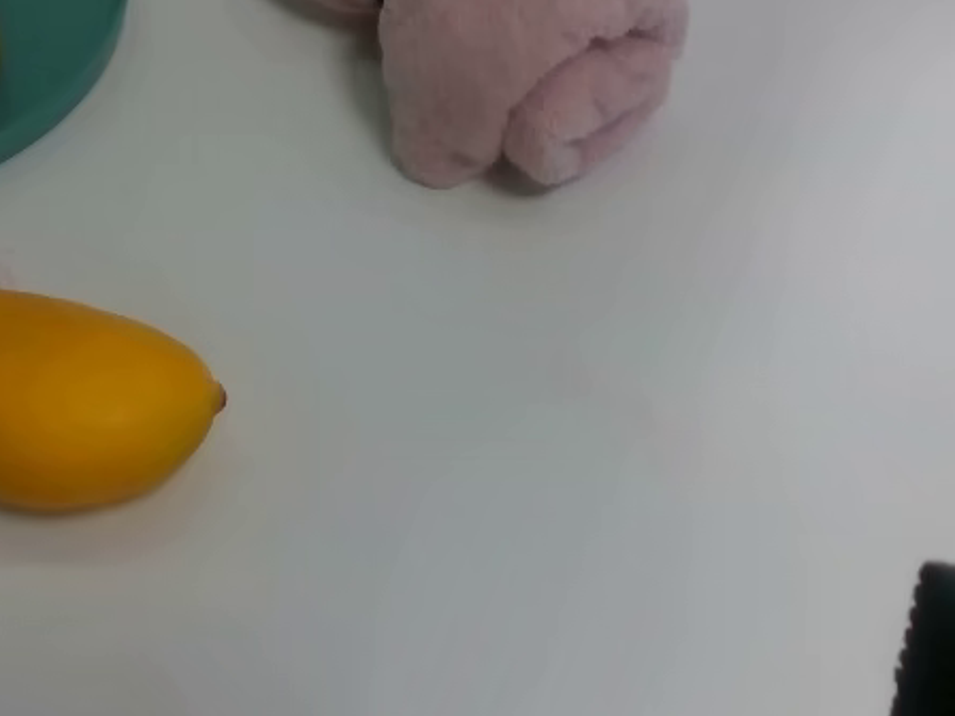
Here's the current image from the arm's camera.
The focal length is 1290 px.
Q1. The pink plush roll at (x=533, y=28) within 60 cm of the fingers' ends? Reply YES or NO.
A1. YES

